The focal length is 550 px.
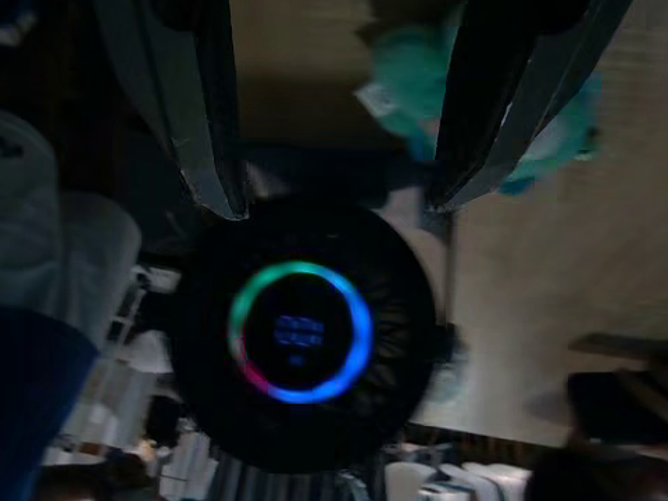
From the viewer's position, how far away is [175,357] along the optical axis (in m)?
0.296

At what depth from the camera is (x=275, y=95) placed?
0.309 meters

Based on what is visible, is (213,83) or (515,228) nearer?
(213,83)

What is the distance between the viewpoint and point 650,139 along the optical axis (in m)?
0.304

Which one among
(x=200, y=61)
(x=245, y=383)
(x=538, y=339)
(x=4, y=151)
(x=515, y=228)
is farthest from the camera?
(x=4, y=151)

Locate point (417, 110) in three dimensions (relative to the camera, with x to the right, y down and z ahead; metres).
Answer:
(0.036, -0.062, 0.253)

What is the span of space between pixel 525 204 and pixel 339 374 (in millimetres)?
173

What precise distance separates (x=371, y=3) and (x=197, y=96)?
0.198 meters

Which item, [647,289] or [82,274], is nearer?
[647,289]

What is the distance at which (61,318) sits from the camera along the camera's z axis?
84.2 centimetres

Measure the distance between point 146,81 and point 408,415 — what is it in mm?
240

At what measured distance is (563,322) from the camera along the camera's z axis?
1.782 ft

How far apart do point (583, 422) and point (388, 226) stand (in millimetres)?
380

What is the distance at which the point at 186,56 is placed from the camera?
2.74 inches

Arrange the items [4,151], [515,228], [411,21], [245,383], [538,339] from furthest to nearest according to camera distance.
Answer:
[4,151] > [538,339] > [515,228] > [245,383] > [411,21]

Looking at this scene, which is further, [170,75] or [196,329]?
[196,329]

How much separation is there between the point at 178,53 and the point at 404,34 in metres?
0.184

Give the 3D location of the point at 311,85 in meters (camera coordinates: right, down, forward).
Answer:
(-0.012, -0.087, 0.299)

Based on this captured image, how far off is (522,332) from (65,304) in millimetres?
676

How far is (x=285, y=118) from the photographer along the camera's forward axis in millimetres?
327

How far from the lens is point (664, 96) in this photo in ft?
0.907

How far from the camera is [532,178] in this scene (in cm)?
28.7

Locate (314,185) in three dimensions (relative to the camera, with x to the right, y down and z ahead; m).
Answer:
(-0.014, -0.043, 0.376)
